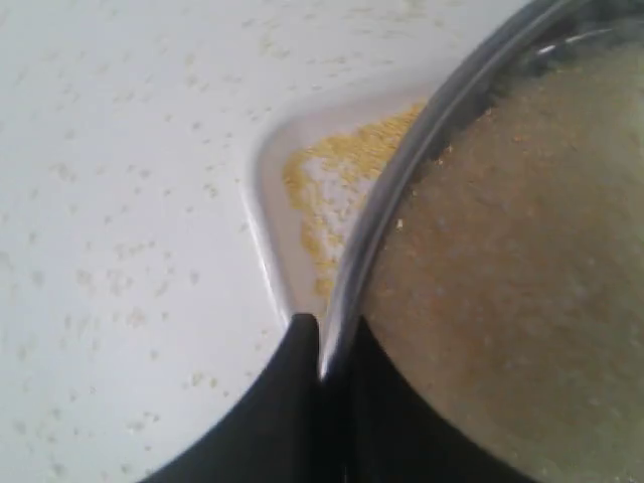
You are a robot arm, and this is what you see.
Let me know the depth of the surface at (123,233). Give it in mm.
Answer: That's 208 mm.
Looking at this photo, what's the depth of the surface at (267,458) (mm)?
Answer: It's about 64 mm away.
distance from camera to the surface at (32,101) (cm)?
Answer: It's about 20.5 cm away.
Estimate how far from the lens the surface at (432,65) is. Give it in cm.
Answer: The depth is 21.0 cm.
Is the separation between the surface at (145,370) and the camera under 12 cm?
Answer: No.
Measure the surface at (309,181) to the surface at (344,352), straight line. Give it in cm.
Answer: I'd say 12.1 cm.
